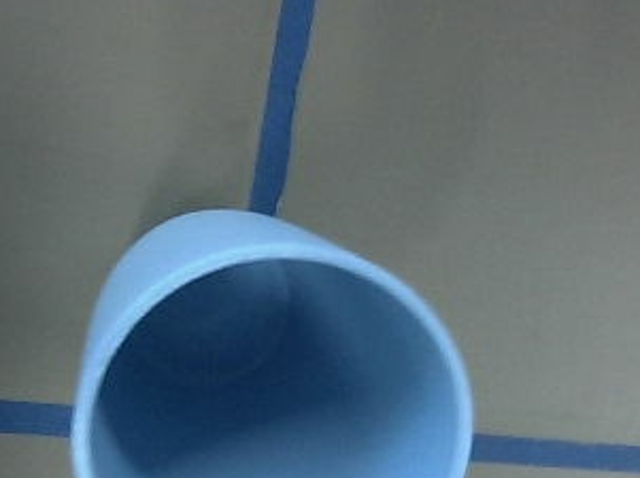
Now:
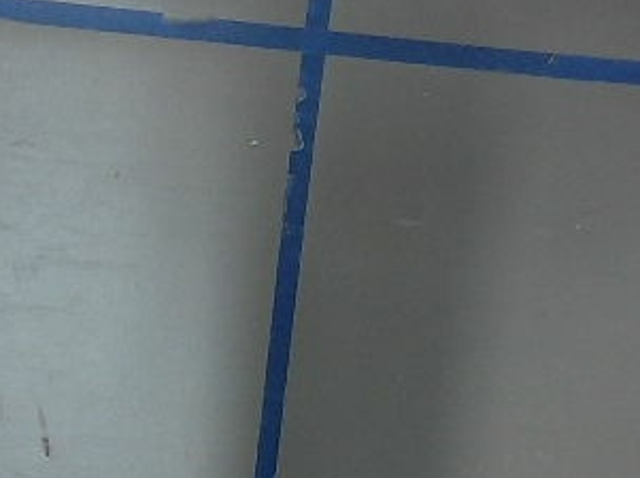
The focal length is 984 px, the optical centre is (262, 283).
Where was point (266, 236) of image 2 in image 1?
out of view
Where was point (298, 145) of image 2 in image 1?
out of view
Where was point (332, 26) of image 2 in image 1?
out of view
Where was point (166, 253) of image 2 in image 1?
out of view
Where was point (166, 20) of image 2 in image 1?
out of view
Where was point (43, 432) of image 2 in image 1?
out of view
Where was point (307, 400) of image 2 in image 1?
out of view
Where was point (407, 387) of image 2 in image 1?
out of view
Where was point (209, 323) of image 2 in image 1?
out of view
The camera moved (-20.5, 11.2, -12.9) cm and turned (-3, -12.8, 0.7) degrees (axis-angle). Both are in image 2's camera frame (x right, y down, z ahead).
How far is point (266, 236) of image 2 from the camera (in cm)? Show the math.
Match in image 1: out of view, so can't triangulate
Depth by eye ≈ 43.8 cm
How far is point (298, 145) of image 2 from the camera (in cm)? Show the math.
Match in image 1: out of view, so can't triangulate
Depth by eye ≈ 42.8 cm
